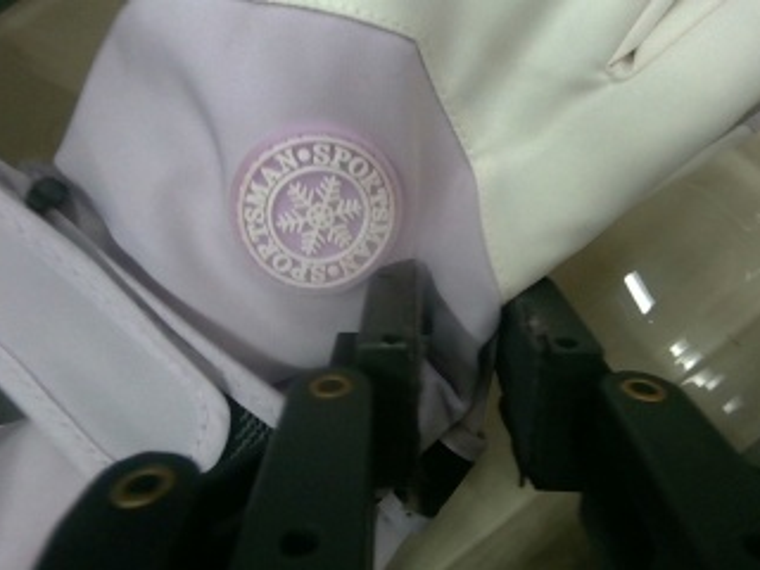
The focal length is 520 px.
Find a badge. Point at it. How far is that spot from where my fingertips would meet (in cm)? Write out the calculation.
Where the fingertips would meet: at (446, 314), depth ≈ 11.2 cm
Badge: at (314, 214), depth ≈ 8.7 cm
Forward = object depth - fingertip depth = 8.7 - 11.2 = -2.5 cm
Right of the fingertips ≈ -2.4 cm
Down from the fingertips ≈ -1.8 cm
Straight-line distance = √(forward² + right² + down²) = √((-2.5)² + (-2.4)² + (-1.8)²) = 3.9 cm
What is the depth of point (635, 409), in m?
0.066
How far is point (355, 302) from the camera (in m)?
0.090
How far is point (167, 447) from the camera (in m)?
0.078
